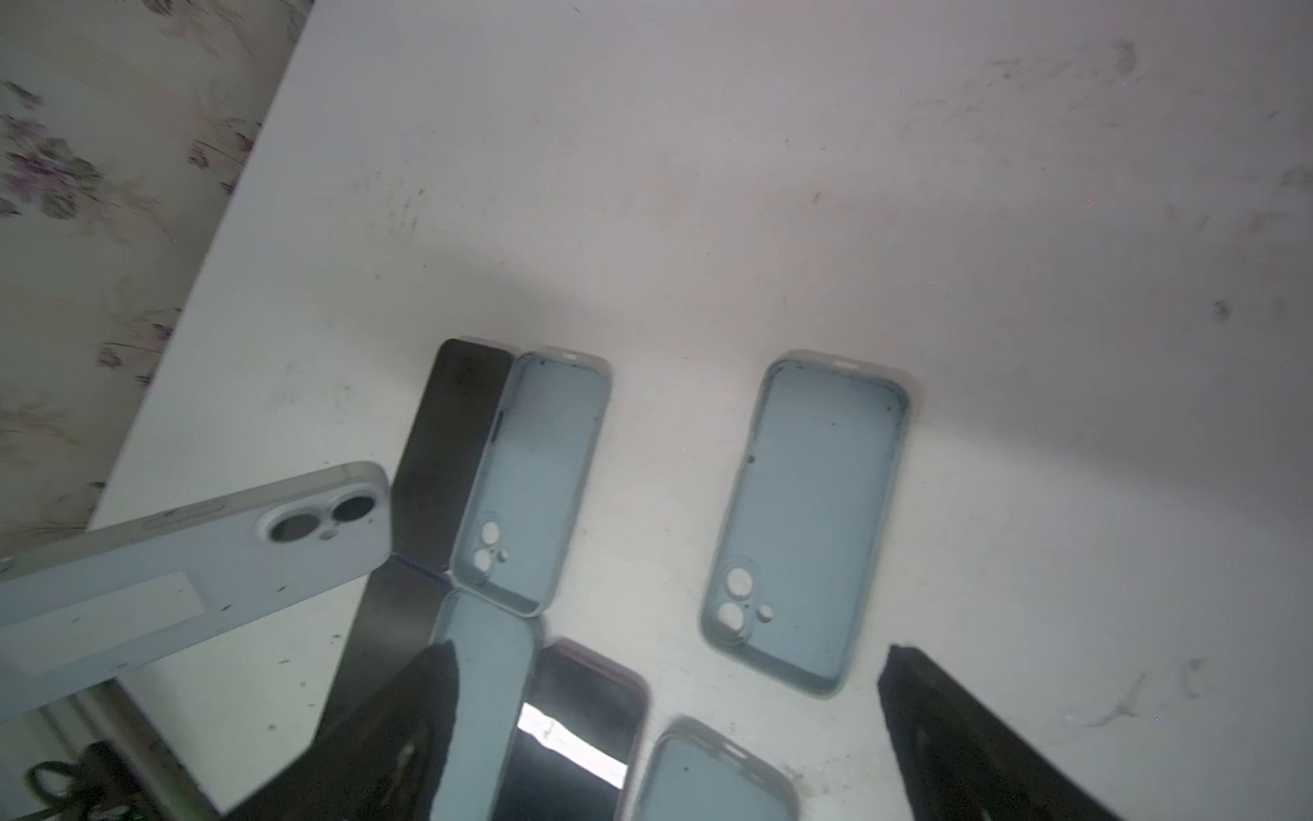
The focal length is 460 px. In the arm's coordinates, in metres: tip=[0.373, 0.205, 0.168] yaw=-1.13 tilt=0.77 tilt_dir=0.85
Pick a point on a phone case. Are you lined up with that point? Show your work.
Phone case: at (795, 554)
Going straight down, the gripper lands at: (770, 578)
Error right in the image ≈ 0.013 m
Error up in the image ≈ 0.011 m
Image right, in the arm's axes = (cos(yaw), sin(yaw)) = (cos(-1.13), sin(-1.13)) = (0.427, -0.904)
Image up, in the arm's axes = (-sin(yaw), cos(yaw)) = (0.904, 0.427)
Move = error right × image right + error up × image up = 0.013 × (0.427, -0.904) + 0.011 × (0.904, 0.427) = (0.015, -0.007) m
Target = tip + move = (0.373, 0.205) + (0.015, -0.007) = (0.388, 0.198) m
Distance to move = √(0.015² + (-0.007)²) = 0.017 m
Lined up (within 0.02 m)? 0.017 < 0.02, so yes
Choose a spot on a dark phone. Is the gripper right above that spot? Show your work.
Dark phone: at (585, 702)
Going straight down, the gripper lands at: (770, 578)
Error right in the image ≈ -0.103 m
Error up in the image ≈ -0.064 m
Image right, in the arm's axes = (cos(yaw), sin(yaw)) = (cos(-1.13), sin(-1.13)) = (0.427, -0.904)
Image up, in the arm's axes = (-sin(yaw), cos(yaw)) = (0.904, 0.427)
Move = error right × image right + error up × image up = -0.103 × (0.427, -0.904) + (-0.064) × (0.904, 0.427) = (-0.102, 0.066) m
Target = tip + move = (0.373, 0.205) + (-0.102, 0.066) = (0.271, 0.271) m
Distance to move = √((-0.102)² + 0.066²) = 0.121 m
Lined up (within 0.02 m)? 0.121 ≥ 0.02, so no
